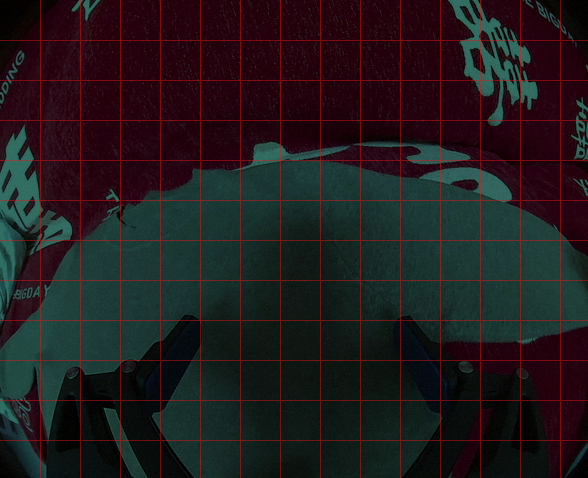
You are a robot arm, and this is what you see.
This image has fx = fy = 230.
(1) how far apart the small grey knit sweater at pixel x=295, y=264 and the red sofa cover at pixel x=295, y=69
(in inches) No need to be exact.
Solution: 6 inches.
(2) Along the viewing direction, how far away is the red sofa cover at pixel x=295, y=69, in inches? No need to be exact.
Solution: 6 inches.
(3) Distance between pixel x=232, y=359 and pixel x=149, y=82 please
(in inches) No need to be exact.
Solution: 10 inches.
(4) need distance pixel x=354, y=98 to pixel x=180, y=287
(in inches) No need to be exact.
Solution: 9 inches.
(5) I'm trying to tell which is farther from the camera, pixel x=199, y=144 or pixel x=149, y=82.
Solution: Pixel x=199, y=144.
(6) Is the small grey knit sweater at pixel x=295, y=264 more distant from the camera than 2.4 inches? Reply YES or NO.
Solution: YES.
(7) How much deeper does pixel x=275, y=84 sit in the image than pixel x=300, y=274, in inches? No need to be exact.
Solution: 1 inch.
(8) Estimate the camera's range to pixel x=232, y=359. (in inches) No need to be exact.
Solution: 5 inches.
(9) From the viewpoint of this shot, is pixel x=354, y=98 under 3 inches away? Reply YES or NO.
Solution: NO.
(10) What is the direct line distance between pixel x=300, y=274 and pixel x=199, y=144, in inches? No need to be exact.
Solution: 7 inches.
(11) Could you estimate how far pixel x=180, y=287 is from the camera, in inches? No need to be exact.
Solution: 6 inches.
